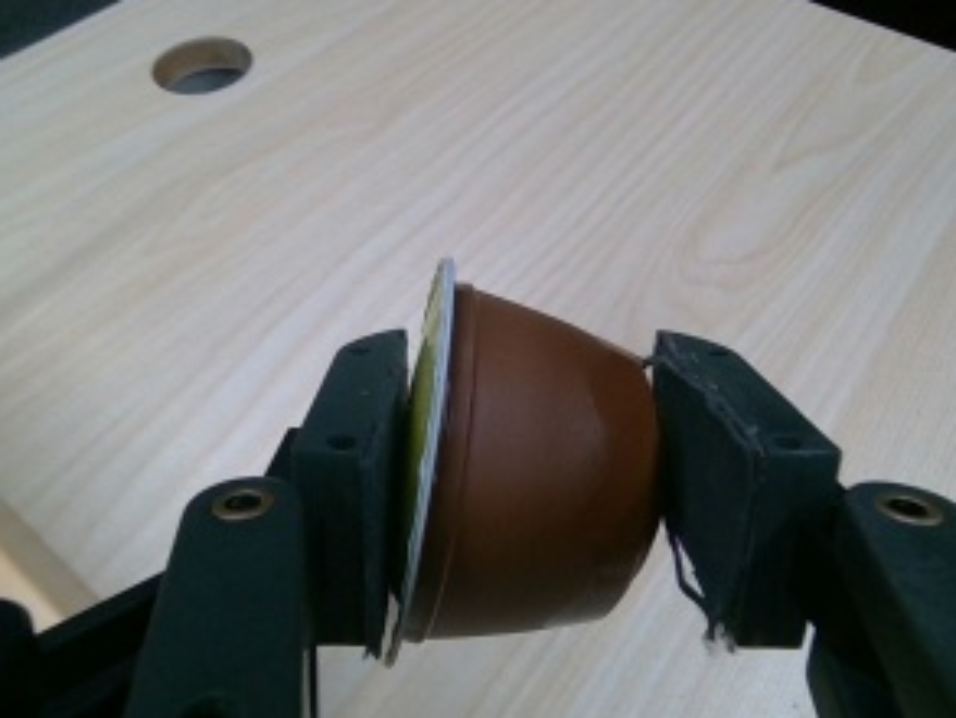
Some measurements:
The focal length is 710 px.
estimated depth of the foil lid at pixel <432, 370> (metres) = 0.09
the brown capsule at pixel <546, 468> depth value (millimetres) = 87
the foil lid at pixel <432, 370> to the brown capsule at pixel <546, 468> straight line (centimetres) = 2
